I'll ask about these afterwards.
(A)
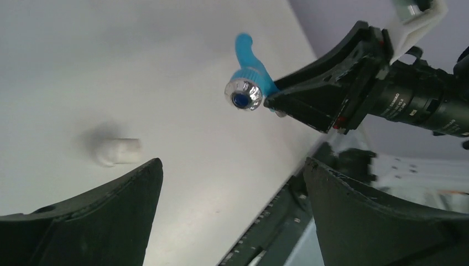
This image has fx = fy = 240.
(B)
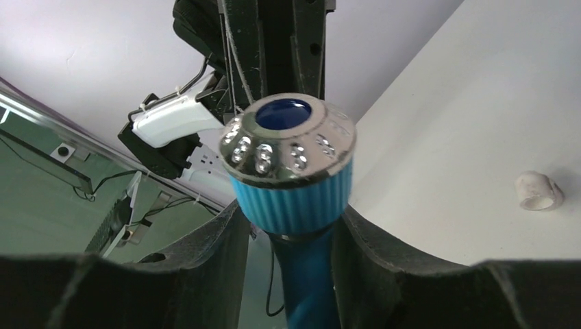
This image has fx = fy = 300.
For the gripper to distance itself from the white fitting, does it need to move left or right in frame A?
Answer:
right
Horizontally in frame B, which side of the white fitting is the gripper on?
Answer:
left
